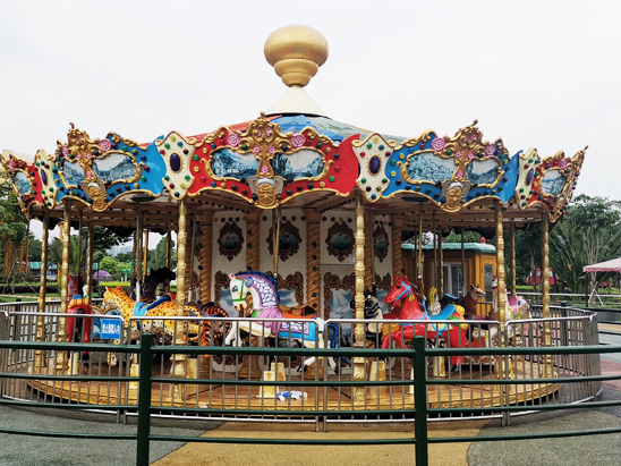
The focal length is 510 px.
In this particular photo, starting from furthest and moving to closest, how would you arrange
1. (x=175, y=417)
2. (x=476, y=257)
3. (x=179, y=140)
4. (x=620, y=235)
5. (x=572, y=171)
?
(x=620, y=235) → (x=476, y=257) → (x=572, y=171) → (x=179, y=140) → (x=175, y=417)

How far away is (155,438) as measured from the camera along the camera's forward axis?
12.7 feet

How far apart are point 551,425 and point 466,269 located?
39.8 feet

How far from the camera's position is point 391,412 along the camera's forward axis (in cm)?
378

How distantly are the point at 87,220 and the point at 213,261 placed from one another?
3933mm

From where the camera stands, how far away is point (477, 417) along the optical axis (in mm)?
5763

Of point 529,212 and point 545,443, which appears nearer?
point 545,443

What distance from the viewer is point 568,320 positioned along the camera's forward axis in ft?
23.3

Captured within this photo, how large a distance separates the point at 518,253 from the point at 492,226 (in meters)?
29.6

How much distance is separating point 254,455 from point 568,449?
10.3 ft

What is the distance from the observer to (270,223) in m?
9.03

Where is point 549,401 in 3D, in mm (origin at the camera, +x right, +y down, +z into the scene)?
(3281, 2321, 7001)

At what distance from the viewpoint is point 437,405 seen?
605 cm

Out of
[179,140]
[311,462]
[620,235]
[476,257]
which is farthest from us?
[620,235]

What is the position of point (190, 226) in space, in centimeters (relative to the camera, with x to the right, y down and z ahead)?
(-235, -13, 1003)

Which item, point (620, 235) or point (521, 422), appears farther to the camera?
point (620, 235)

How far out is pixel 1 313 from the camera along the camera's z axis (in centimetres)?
747

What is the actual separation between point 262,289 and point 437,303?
3.31 meters

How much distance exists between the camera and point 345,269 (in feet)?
29.3

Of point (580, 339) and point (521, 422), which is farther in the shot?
point (580, 339)

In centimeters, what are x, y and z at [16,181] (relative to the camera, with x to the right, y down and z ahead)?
(-491, -85, 853)

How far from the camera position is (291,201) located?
840 centimetres

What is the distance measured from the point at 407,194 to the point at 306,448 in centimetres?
383
